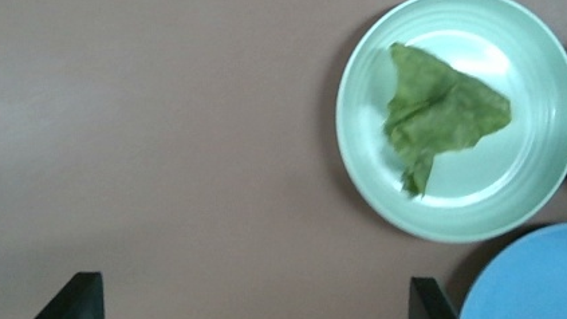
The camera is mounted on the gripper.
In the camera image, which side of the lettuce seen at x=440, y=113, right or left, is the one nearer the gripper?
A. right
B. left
B. left
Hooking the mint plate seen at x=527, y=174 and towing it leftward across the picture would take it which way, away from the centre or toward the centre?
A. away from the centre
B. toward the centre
B. toward the centre
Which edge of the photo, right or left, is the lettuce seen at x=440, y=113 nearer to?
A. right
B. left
A. right
